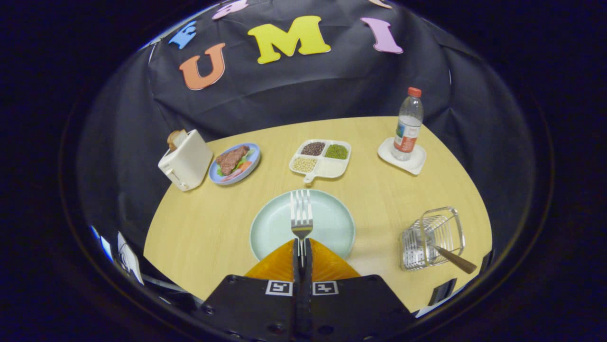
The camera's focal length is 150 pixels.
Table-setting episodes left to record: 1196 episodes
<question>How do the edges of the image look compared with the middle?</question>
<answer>The edges are dark and curved like a fisheye view, while the middle is brighter.</answer>
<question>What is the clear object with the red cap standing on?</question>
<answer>It is standing on a small white dish.</answer>
<question>Looking at this photo, what's the depth of the plate near (x=270, y=228) (centimetres)? Just the number.</question>
<answer>29</answer>
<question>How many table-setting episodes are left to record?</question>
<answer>There are 1196 episodes left to record.</answer>
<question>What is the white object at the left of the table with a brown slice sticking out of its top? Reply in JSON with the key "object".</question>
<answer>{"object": "toaster"}</answer>
<question>depth from camera for the spot at pixel (x=366, y=182)
In centimetres, please. Just the number.</question>
<answer>35</answer>
